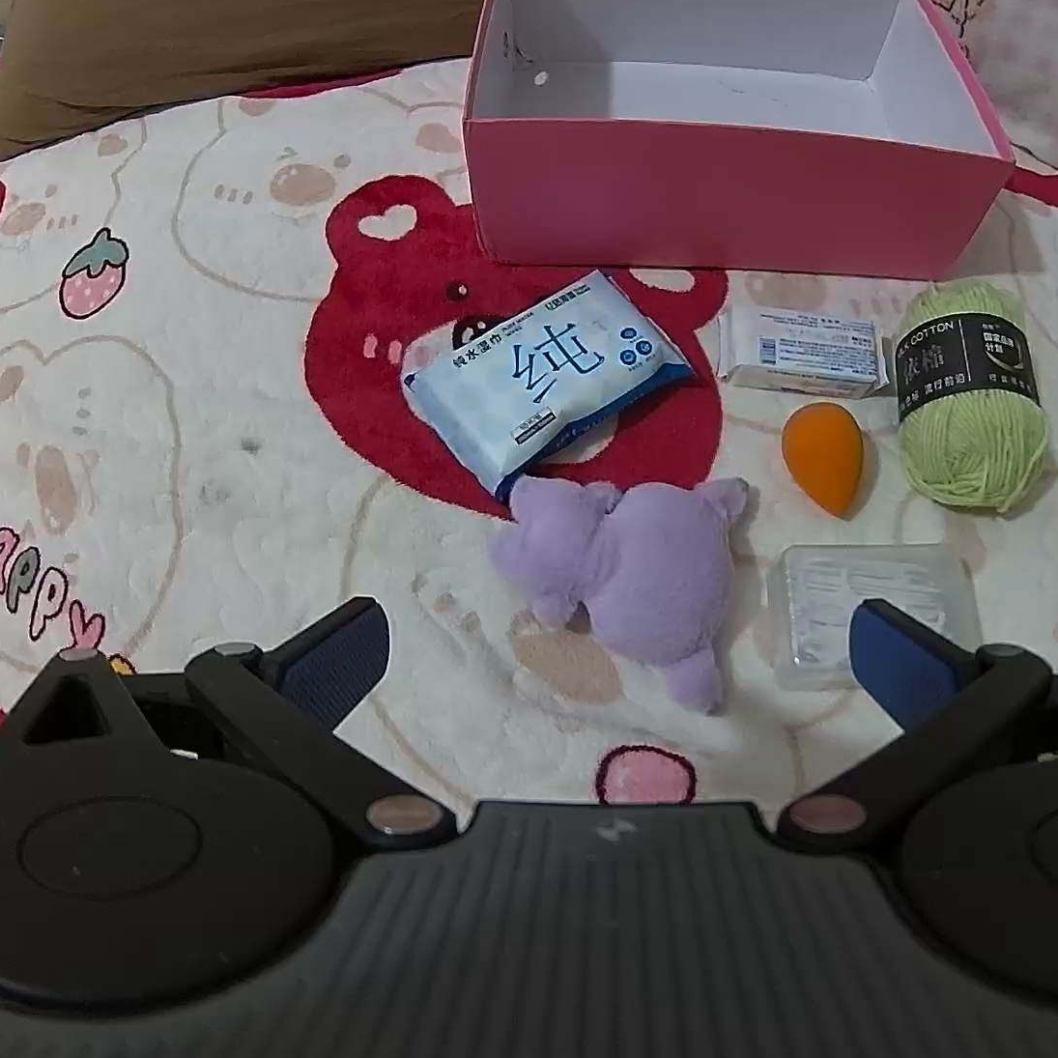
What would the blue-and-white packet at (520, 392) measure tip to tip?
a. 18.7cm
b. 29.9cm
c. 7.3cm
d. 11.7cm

d

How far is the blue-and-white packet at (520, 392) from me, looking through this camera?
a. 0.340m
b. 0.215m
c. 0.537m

a

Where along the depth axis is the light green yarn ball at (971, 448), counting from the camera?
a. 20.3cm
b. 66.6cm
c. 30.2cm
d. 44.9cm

c

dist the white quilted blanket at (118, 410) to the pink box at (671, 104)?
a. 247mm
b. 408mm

b

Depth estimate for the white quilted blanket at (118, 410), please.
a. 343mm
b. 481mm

a

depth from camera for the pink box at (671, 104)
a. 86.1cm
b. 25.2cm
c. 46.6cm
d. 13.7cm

c

